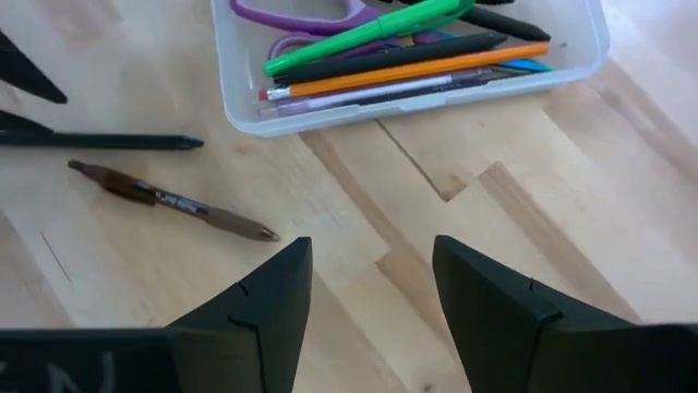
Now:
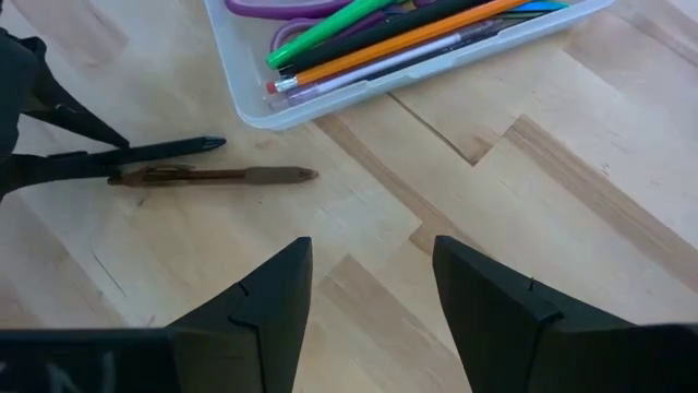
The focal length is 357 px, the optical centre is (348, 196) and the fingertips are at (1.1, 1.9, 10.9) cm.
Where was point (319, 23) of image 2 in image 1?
[320, 40]
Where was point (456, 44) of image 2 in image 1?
[447, 85]
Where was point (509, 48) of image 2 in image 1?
[495, 98]
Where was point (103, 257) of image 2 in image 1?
[52, 240]
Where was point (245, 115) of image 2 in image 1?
[232, 116]
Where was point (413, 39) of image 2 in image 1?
[408, 73]
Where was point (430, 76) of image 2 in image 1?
[418, 111]
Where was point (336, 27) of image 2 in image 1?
[336, 48]
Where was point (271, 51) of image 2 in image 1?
[268, 59]
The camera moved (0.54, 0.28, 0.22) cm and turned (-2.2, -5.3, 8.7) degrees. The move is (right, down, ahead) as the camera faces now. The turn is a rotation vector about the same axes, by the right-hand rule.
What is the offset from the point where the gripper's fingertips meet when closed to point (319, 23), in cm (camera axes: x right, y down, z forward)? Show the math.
In image 1: (320, 40)
Lens distortion: small
Corrected for the turn = (320, 40) rotated by (2.2, 5.3, -8.7) degrees = (328, 28)
Shift in x = 328 - 319 = 9 px, too small to triangulate
Estimated depth ≈ 21.5 cm
Right of the camera = (x - centre x) · depth / focal length = (319 - 348) · 21.5 / 357 = -1.7 cm
Down from the camera = (y - centre y) · depth / focal length = (23 - 196) · 21.5 / 357 = -10.4 cm
Offset = (right, down, depth) - fingertips = (-1.7, -10.4, 21.5) - (1.1, 1.9, 10.9) = (-2.8, -12.3, 10.6) cm
Would closing now pinch that exact spot? no
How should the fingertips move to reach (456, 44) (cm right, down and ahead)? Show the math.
In image 1: (447, 85)
Lens distortion: small
Corrected for the turn = (447, 85) rotated by (2.2, 5.3, -8.7) degrees = (465, 49)
Shift in x = 465 - 456 = 9 px, too small to triangulate
Estimated depth ≈ 21.3 cm
Right of the camera = (x - centre x) · depth / focal length = (456 - 348) · 21.3 / 357 = 6.4 cm
Down from the camera = (y - centre y) · depth / focal length = (44 - 196) · 21.3 / 357 = -9.1 cm
Offset = (right, down, depth) - fingertips = (6.4, -9.1, 21.3) - (1.1, 1.9, 10.9) = (5.3, -11.0, 10.4) cm
Would closing now pinch that exact spot? no
